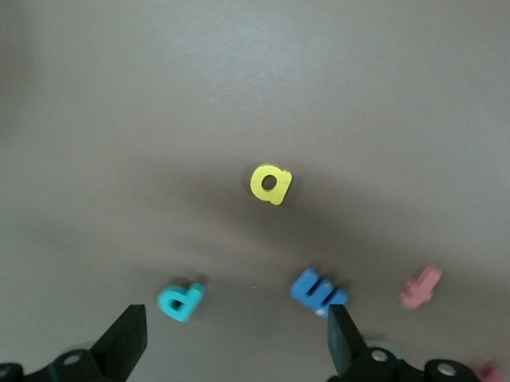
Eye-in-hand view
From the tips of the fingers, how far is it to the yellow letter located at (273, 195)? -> 7.9 centimetres.
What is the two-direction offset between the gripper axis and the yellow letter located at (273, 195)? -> Right by 2.1 centimetres, up by 5.8 centimetres.
